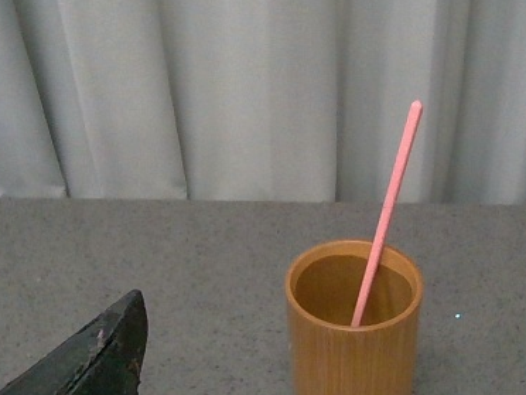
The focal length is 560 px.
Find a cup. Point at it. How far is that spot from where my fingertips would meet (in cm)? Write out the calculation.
Where the fingertips would meet: pixel (365, 306), depth ≈ 10.0 cm
Cup: pixel (351, 371), depth ≈ 32.1 cm
Forward = object depth - fingertip depth = 32.1 - 10.0 = 22.1 cm
Right of the fingertips ≈ 0.9 cm
Down from the fingertips ≈ 8.7 cm
Straight-line distance = sqrt(forward^2 + right^2 + down^2) = sqrt(22.1^2 + 0.9^2 + 8.7^2) = 23.8 cm
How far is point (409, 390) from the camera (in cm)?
36.1
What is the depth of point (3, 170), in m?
0.628
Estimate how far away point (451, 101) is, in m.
0.628
